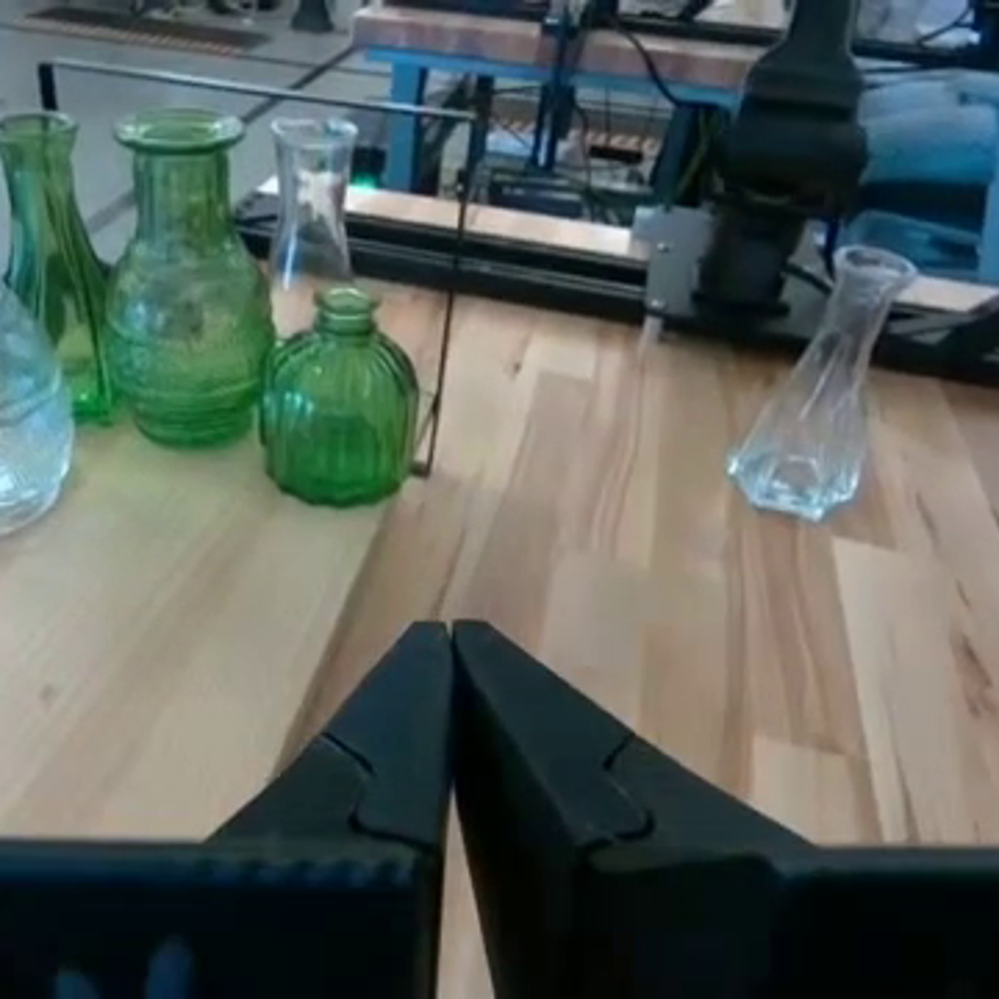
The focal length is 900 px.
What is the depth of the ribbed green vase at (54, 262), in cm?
36.3
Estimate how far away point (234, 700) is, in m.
0.297
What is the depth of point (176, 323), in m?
0.369
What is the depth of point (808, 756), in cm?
34.8
